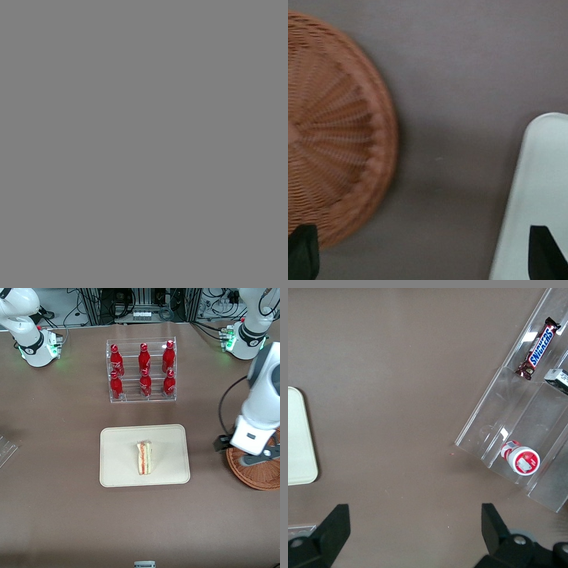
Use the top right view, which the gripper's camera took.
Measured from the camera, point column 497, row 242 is 49 cm away.
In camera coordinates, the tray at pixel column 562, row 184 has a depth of 46 cm.
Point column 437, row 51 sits 45 cm from the camera.
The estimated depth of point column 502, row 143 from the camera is 46 cm.
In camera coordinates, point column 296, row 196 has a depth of 48 cm.
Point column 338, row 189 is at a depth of 47 cm.
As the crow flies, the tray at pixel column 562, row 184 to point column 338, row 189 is 29 cm.
